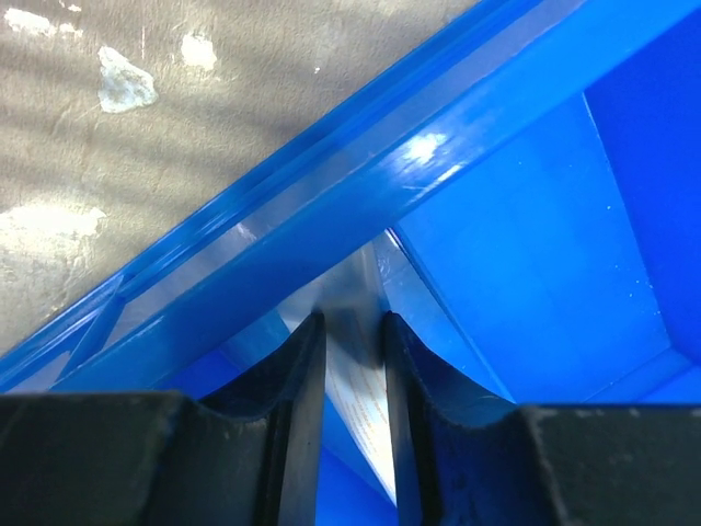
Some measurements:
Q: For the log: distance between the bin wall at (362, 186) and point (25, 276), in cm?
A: Around 12.9 cm
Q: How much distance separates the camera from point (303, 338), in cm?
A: Around 11.4 cm
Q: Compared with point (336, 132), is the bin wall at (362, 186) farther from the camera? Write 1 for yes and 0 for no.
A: 0
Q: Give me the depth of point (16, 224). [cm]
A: Around 13.4 cm
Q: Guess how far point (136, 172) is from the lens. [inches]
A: Around 5.3 in
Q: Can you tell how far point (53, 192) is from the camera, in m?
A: Around 0.132 m
